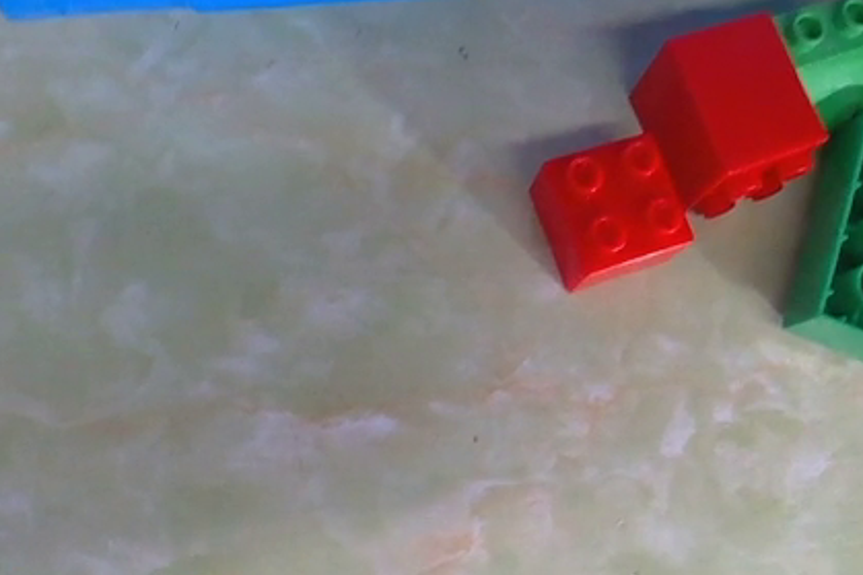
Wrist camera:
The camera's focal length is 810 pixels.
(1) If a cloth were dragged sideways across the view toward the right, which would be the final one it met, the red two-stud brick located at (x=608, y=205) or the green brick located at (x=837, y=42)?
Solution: the green brick
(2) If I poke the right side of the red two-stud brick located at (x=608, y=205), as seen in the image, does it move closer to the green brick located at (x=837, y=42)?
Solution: no
